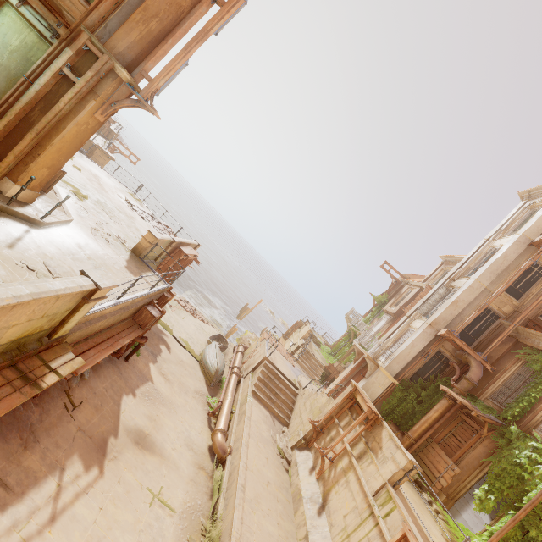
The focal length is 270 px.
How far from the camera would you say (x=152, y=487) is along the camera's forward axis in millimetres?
7594

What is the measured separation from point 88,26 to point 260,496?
1453 centimetres

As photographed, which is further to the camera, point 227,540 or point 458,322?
point 458,322

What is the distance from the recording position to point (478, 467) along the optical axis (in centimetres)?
1161

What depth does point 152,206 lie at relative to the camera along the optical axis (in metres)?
71.0

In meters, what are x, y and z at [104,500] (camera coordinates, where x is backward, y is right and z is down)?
(-6.22, -3.82, 5.28)

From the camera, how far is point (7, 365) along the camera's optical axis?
4.61m

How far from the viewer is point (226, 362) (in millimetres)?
20688

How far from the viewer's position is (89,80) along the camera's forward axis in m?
6.81

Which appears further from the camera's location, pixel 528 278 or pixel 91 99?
pixel 528 278

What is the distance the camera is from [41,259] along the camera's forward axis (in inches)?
258

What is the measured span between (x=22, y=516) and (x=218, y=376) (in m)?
11.8

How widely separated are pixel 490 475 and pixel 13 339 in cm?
1598

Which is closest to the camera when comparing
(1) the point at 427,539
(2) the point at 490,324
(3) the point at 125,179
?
(1) the point at 427,539

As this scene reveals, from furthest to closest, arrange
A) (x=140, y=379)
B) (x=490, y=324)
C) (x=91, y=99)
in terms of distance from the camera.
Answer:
(x=490, y=324), (x=140, y=379), (x=91, y=99)

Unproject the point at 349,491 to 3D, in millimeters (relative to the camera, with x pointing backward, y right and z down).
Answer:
(-9281, 2683, 7556)

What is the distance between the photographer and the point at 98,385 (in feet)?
27.8

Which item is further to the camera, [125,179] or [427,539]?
[125,179]

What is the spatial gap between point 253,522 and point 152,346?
896cm

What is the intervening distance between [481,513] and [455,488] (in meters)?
1.09

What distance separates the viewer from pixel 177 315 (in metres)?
23.2

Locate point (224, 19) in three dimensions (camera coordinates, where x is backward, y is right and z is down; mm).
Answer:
(-7266, -1237, -6732)

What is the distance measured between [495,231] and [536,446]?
45.4ft
